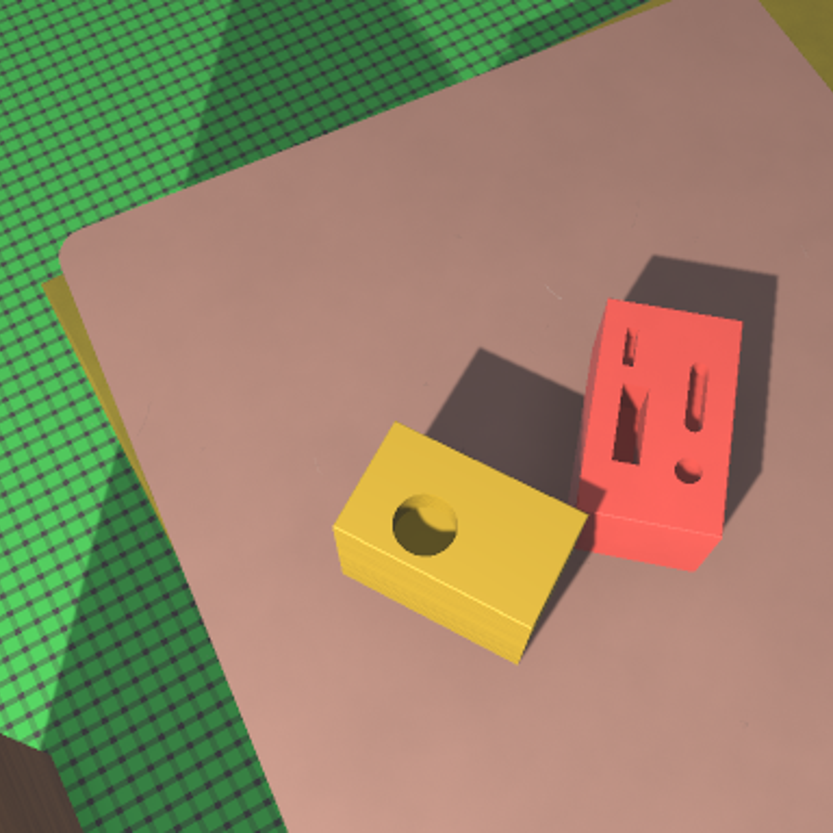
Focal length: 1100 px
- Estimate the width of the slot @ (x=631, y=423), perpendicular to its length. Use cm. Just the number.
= 1.2
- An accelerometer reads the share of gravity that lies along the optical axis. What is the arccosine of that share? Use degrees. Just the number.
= 24
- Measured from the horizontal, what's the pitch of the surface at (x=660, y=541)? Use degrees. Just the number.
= 90
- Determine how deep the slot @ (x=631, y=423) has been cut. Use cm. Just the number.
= 2.4
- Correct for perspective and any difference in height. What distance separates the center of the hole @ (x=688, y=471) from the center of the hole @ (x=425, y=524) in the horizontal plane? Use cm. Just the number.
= 12.1
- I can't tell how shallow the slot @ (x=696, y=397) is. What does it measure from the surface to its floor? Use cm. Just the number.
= 1.0
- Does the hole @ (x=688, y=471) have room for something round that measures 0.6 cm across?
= Yes
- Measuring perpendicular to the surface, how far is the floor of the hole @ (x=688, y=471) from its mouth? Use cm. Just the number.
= 0.8
